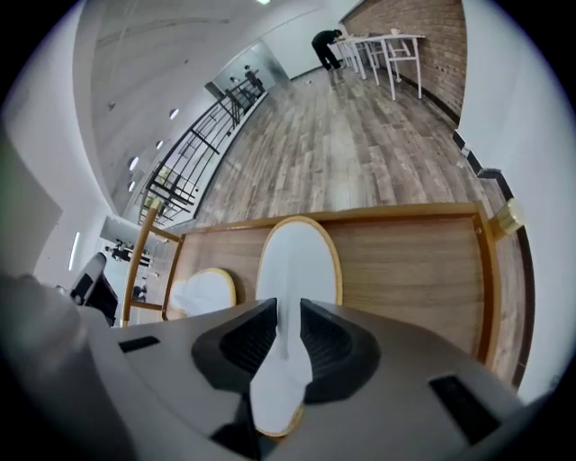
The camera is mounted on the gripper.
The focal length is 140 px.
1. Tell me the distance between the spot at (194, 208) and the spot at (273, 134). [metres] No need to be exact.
about 1.9 m
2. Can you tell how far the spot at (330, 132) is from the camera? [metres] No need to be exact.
about 1.2 m
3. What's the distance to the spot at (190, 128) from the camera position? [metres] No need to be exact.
about 2.0 m
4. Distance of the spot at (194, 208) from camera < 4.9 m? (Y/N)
Y
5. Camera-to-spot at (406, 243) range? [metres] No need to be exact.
about 0.1 m
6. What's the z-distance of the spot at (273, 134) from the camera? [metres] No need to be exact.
about 1.9 m
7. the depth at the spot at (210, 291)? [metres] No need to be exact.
about 0.2 m
